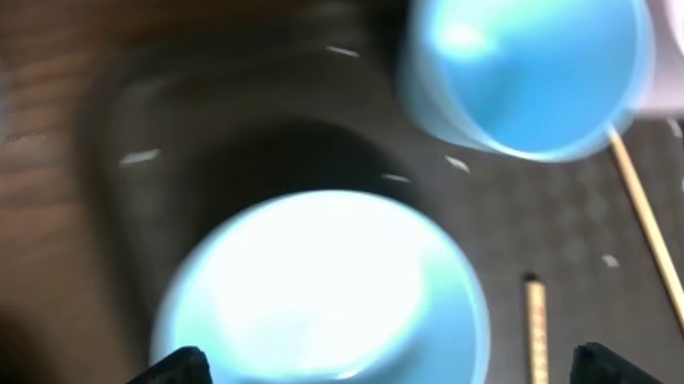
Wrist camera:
50 centimetres — is the spot at x=168, y=132 closer than that to the camera? Return a boolean.
Answer: True
How much distance separates the camera from the spot at x=328, y=286 (centimetres)?
Answer: 23.1 centimetres
Work out how far the spot at x=194, y=274 is from the camera's viewpoint. In centimetres, please.
Answer: 18.3 centimetres
Find the distance between the spot at x=112, y=9 and the camera. In centimetres, please.
Answer: 22.5 centimetres
Quick one: depth of the spot at x=291, y=315 (centimetres)?
Answer: 23.1 centimetres
What's the range from the camera to the spot at x=322, y=40 (centimetres)?
Answer: 23.1 centimetres
What's the camera's distance to the spot at x=297, y=185 (centimetres)?
Answer: 23.1 centimetres
